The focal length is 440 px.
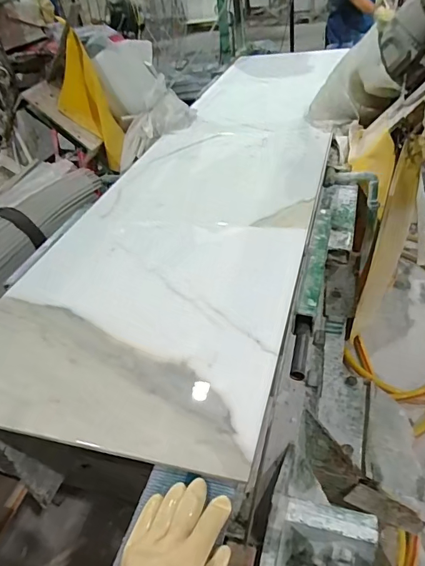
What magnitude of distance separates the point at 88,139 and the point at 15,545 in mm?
1340

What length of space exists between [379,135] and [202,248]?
26.34 inches

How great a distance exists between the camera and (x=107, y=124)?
1600 mm

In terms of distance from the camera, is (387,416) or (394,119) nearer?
(387,416)

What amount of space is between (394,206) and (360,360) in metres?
0.59

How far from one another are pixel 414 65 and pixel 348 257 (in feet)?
2.24

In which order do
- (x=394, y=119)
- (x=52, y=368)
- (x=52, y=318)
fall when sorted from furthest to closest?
(x=394, y=119) → (x=52, y=318) → (x=52, y=368)

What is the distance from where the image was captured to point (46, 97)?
5.240ft

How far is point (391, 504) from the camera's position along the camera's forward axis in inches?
36.61

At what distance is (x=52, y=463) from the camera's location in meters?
0.85

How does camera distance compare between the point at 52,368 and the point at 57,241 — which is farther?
the point at 57,241

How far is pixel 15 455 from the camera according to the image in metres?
0.85

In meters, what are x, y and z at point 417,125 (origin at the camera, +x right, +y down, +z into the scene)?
(0.565, -0.434, 1.209)

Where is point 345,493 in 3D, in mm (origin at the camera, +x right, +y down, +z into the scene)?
(283, 448, 933)

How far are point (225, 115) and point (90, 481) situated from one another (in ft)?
4.48

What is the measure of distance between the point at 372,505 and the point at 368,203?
0.81 meters

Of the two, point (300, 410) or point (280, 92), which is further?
point (280, 92)

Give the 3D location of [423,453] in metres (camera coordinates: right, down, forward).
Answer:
(0.638, 0.517, 1.329)

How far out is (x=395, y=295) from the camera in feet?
6.30

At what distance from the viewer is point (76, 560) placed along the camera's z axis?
3.929 ft

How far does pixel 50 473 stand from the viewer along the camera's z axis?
0.91 metres

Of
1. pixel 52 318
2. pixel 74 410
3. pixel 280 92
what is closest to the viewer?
pixel 74 410

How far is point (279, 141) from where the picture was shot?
147.6 centimetres
